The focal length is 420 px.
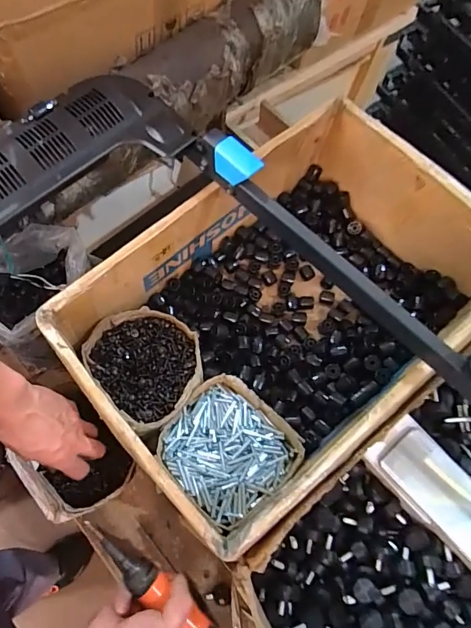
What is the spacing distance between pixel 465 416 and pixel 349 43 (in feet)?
2.565

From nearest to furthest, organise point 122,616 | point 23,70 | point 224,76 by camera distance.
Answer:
point 122,616, point 23,70, point 224,76

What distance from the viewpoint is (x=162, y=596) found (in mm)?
447

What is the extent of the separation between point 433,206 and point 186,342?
381mm

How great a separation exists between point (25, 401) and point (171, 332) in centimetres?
21.7

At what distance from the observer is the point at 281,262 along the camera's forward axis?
711 millimetres

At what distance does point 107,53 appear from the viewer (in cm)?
61.6

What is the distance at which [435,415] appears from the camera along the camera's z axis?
0.583m

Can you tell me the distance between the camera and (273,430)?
1.816ft

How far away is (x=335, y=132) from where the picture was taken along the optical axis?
0.668 meters

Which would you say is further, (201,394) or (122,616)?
(201,394)

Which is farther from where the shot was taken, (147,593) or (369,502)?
(369,502)

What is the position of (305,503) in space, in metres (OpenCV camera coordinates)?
(0.072, 0.209, 0.457)

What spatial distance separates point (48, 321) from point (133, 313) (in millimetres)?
137

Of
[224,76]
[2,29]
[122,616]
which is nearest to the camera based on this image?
[122,616]

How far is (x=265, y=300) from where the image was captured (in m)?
0.696

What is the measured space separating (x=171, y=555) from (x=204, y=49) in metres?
0.723

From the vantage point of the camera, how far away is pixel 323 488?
0.463 metres

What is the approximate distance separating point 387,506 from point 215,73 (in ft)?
2.085

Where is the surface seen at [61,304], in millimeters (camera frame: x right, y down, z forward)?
(-209, -10, 475)

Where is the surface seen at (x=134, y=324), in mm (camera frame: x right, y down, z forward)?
(-149, 18, 584)

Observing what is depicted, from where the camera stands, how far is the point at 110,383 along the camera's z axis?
546 millimetres

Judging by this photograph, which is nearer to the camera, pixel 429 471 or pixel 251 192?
pixel 251 192
